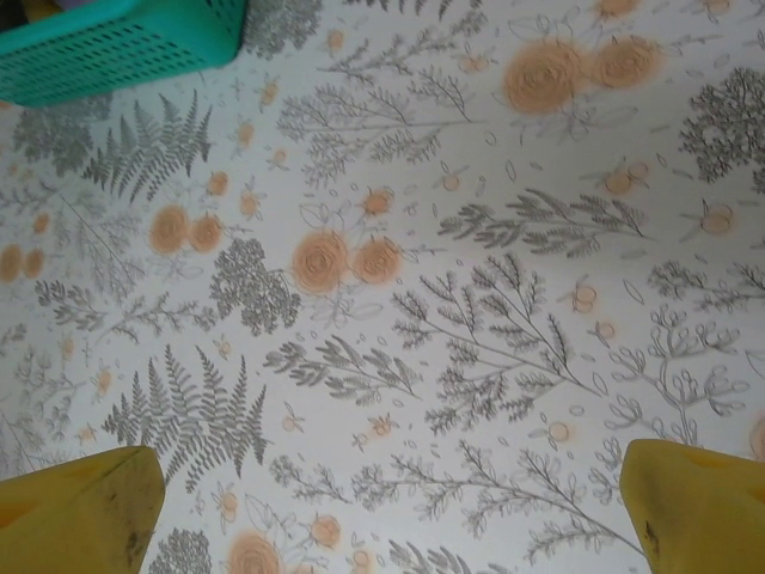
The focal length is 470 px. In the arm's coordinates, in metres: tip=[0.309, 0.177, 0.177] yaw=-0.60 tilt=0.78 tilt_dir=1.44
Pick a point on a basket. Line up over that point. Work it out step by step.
Basket: pixel (102, 47)
Going straight down, the gripper lands at: (520, 422)
Error right in the picture ≈ -0.261 m
Error up in the picture ≈ 0.265 m
Picture right, in the arm's axes = (cos(yaw), sin(yaw)) = (cos(-0.60), sin(-0.60)) = (0.825, -0.565)
Picture up, in the arm's axes = (-sin(yaw), cos(yaw)) = (0.565, 0.825)
Move = error right × picture right + error up × picture up = -0.261 × (0.825, -0.565) + 0.265 × (0.565, 0.825) = (-0.066, 0.366) m
Goal = tip + move = (0.309, 0.177) + (-0.066, 0.366) = (0.243, 0.543) m
Length of the move = √((-0.066)² + 0.366²) = 0.372 m
Lined up already (within 0.02 m)? 0.372 ≥ 0.02, so no
